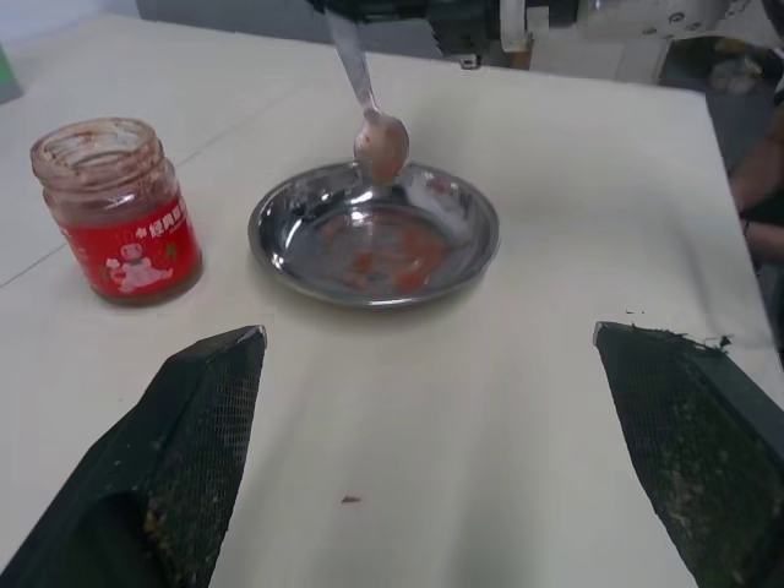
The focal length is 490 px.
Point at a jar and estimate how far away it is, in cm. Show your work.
Position in the image: (120, 208)
Endpoints: (84, 122), (156, 300)
Apparent span = √((156 - 84)² + (300 - 122)²) = 192 px
Physical span ≈ 9.2 cm
Depth = focal length × physical span / apparent span = 490 × 9.2 / 192 = 23.5 cm
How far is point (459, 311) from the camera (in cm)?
25.7
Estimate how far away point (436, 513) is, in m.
0.18
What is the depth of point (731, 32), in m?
0.23
